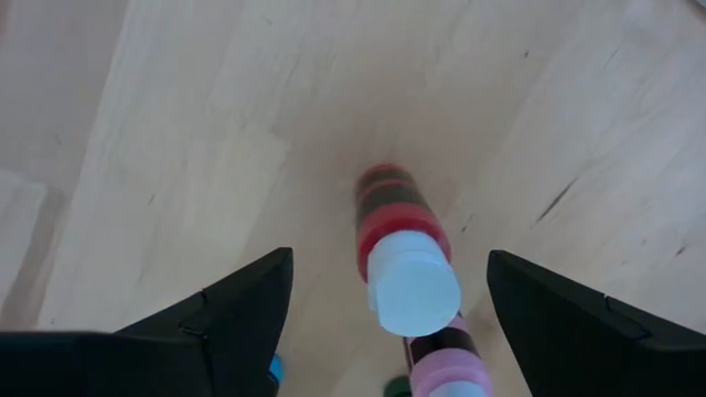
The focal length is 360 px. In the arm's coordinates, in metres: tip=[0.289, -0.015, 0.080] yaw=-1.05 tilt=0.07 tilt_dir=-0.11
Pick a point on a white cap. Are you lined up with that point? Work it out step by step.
White cap: at (413, 282)
Spot straight below the gripper: (389, 264)
Gap right in the image ≈ 0.006 m
Gap up in the image ≈ -0.002 m
Image right, in the arm's axes = (cos(yaw), sin(yaw)) = (cos(-1.05), sin(-1.05)) = (0.498, -0.867)
Image up, in the arm's axes = (-sin(yaw), cos(yaw)) = (0.867, 0.498)
Move = gap right · image right + gap up · image up = 0.006 · (0.498, -0.867) + (-0.002) · (0.867, 0.498) = (0.001, -0.006) m
Goal = tip + move = (0.289, -0.015) + (0.001, -0.006) = (0.290, -0.021) m
Distance to move = √(0.001² + (-0.006)²) = 0.006 m
Lined up (within 0.02 m)? 0.006 < 0.02, so yes
